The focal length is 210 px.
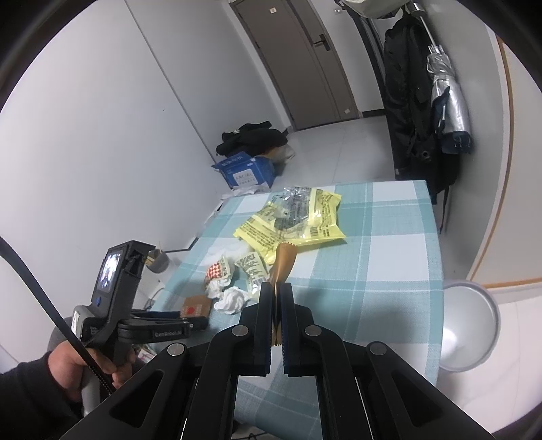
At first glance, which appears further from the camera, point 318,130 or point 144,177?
point 318,130

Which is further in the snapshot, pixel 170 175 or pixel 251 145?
pixel 251 145

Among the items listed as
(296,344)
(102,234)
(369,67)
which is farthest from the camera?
(369,67)

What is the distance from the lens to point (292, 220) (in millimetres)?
302

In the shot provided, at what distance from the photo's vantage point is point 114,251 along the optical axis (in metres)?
0.175

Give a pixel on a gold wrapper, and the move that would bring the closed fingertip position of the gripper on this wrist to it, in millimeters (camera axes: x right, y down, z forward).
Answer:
[284,261], offset (4, -20, -3)

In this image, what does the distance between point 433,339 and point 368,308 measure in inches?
3.07

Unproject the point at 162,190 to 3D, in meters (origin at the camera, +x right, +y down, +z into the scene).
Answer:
(-0.618, -0.242, 0.995)

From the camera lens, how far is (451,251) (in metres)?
0.446

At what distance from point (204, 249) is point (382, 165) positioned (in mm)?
1146

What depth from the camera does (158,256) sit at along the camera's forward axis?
0.806m

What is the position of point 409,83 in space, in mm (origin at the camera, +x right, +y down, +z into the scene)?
(256, -292, 260)

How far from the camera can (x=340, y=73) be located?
1.653 metres

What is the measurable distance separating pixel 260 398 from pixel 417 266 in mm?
215

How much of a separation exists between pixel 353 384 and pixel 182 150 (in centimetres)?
132.2

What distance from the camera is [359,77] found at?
1.603m

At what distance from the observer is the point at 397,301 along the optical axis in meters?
0.177

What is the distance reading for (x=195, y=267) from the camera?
0.359 meters
